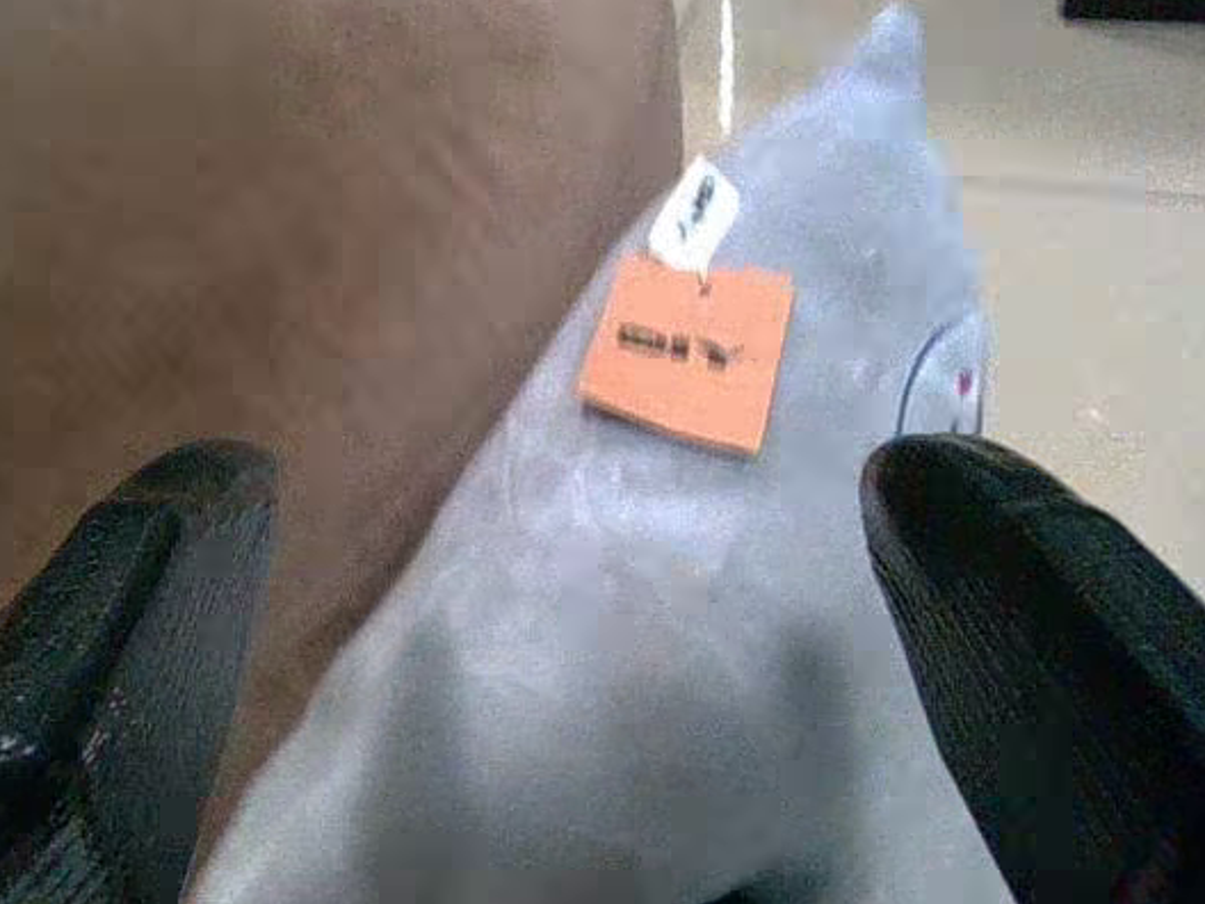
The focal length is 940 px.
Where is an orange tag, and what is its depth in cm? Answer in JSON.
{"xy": [683, 359], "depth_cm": 20.4}
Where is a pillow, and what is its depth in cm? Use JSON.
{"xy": [628, 701], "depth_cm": 16.9}
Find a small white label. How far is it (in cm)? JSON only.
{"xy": [699, 213], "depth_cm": 22.5}
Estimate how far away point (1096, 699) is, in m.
0.066
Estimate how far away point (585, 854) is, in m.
0.166
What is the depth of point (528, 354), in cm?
23.5
